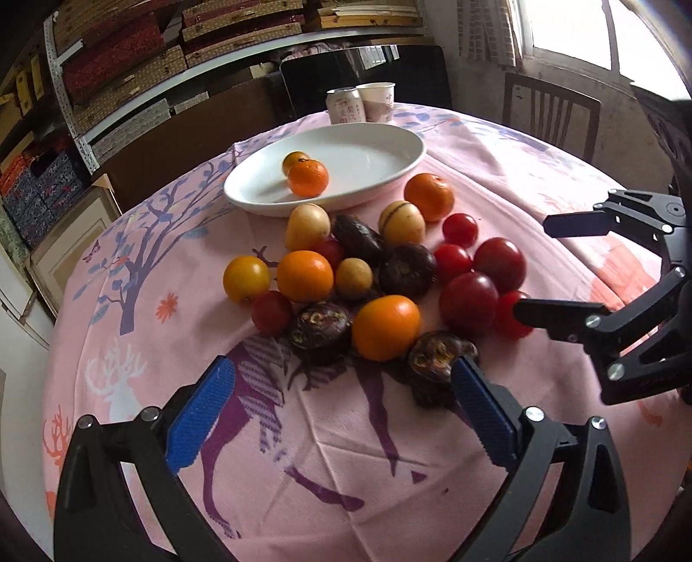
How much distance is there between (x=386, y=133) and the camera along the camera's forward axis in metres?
0.34

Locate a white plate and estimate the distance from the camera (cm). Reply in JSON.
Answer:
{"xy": [371, 156], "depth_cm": 33.6}

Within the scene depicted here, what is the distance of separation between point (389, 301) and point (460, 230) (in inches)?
3.69

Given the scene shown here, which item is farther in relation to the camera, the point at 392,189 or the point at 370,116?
the point at 370,116

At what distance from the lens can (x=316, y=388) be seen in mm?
150

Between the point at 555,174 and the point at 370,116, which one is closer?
the point at 555,174

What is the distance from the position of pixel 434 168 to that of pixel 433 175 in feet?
0.32

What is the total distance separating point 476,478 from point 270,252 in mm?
235

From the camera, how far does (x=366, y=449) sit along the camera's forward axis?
0.12 m

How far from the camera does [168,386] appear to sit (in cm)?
16.3

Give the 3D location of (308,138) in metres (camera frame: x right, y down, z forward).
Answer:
(-0.055, -0.239, 0.386)

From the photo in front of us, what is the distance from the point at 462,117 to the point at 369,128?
0.20m

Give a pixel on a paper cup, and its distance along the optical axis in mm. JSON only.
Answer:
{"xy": [377, 100], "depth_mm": 389}

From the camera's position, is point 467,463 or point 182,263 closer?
point 467,463

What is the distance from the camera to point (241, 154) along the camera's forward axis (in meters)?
0.46

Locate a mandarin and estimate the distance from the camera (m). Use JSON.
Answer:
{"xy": [308, 177], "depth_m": 0.258}

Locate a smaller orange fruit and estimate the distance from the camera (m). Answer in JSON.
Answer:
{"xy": [295, 161], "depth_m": 0.281}

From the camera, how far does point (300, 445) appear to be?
0.13 metres

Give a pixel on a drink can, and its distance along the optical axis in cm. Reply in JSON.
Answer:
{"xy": [344, 104], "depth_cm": 37.6}

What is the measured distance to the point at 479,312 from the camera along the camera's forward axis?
0.13 metres

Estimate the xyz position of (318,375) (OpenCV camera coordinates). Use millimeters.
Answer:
(-14, 55, 155)

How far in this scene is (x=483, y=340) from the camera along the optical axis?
14.7 centimetres

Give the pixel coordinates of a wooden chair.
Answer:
(549, 116)
